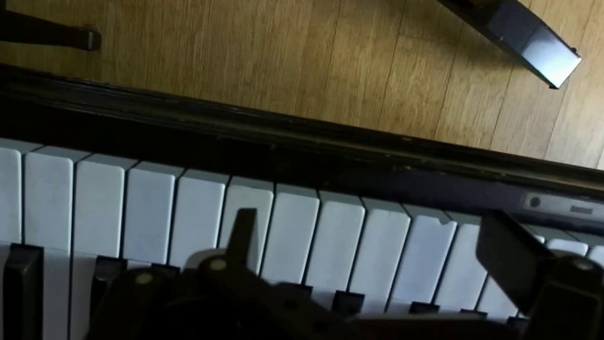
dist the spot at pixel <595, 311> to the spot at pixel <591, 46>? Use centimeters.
105.9 cm

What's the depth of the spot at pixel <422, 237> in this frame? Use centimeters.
20.8 cm

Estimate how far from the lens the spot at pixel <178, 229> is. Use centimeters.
19.9 cm

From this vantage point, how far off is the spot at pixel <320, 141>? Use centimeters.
22.3 cm

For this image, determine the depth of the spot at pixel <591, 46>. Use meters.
0.929 m

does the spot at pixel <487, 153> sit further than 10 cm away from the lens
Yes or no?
Yes

